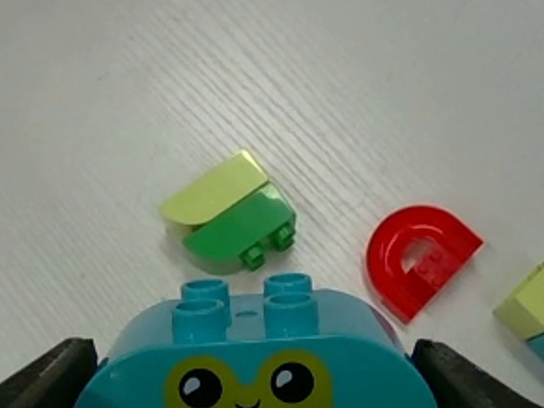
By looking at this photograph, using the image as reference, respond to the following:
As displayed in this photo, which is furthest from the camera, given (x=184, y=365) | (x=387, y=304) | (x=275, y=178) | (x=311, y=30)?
(x=311, y=30)

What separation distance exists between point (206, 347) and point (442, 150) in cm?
26.5

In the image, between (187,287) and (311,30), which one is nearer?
(187,287)

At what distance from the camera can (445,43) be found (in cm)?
37.8

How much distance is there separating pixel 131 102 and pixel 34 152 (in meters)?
0.054

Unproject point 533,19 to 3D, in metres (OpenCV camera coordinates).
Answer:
(0.133, -0.093, 0.383)

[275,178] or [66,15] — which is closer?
[275,178]

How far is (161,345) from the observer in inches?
4.62

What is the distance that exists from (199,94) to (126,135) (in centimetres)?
4.1

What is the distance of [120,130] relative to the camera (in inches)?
14.27

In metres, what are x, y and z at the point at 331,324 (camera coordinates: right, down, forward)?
(0.010, 0.020, 0.123)

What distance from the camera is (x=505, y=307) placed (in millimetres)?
319

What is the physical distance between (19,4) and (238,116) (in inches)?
5.17

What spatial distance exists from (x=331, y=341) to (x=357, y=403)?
1.1 cm

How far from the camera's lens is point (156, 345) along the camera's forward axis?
0.118 m

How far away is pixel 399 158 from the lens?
35.8 centimetres

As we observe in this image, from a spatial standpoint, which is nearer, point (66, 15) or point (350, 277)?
point (350, 277)

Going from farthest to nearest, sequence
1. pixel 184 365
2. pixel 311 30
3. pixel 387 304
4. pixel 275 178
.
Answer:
1. pixel 311 30
2. pixel 275 178
3. pixel 387 304
4. pixel 184 365

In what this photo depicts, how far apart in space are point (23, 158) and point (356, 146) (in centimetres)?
16.2

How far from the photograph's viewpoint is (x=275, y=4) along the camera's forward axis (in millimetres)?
385

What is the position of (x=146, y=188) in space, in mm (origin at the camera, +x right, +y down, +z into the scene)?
(-60, -7, 353)

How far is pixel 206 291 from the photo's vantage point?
0.432 feet

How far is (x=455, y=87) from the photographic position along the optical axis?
0.371m
